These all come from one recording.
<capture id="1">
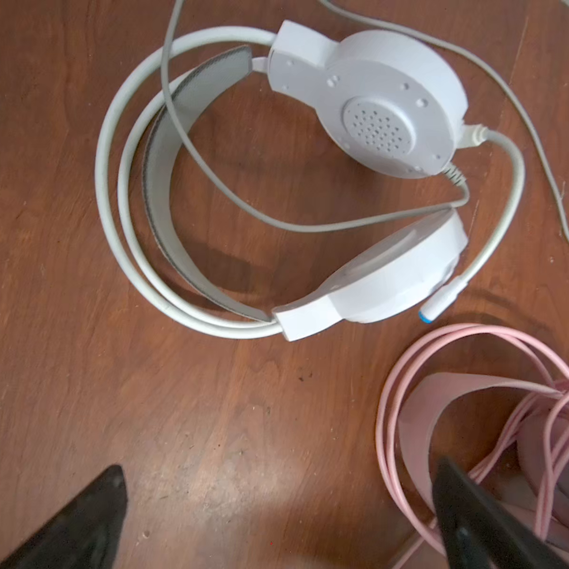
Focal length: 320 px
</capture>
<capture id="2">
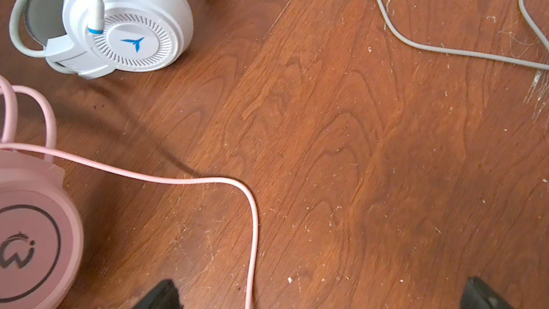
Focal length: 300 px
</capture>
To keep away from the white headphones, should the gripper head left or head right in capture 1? left
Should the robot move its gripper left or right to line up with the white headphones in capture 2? left
